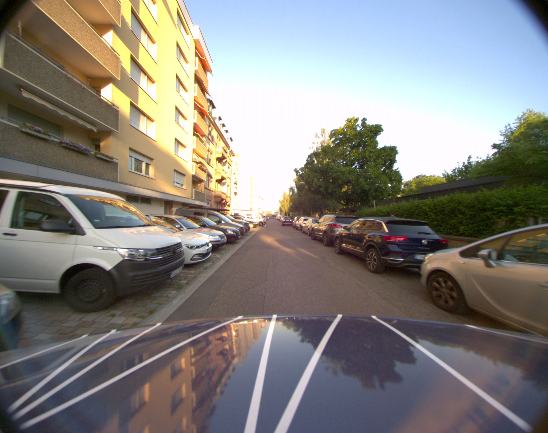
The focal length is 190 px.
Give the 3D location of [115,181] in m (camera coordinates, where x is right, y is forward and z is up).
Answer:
(-8.35, 10.11, 1.95)

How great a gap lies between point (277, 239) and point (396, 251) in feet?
29.7

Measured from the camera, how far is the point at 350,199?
22.2 m

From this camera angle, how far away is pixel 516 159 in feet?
29.4

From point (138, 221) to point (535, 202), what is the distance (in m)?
11.7

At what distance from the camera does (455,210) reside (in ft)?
27.3

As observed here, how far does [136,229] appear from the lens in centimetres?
403

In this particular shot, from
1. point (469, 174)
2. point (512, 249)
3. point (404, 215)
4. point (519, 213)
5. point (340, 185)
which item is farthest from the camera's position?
point (469, 174)

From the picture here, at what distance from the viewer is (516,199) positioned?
254 inches

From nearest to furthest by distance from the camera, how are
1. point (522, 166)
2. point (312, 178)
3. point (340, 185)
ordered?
point (522, 166) < point (340, 185) < point (312, 178)

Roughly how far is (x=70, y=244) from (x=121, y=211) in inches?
61.1

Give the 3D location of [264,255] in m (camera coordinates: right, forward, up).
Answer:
(-0.47, 8.24, -1.57)

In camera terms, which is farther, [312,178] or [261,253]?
[312,178]

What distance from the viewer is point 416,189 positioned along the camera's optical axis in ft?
230

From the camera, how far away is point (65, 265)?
9.34 ft

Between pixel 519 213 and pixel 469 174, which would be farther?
pixel 469 174

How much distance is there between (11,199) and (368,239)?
716 cm

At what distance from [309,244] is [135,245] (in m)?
9.42

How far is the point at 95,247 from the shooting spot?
9.67ft

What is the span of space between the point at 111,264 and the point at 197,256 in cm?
265

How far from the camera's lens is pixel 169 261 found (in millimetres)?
3907

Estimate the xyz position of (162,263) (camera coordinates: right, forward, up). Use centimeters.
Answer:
(-217, 370, -86)
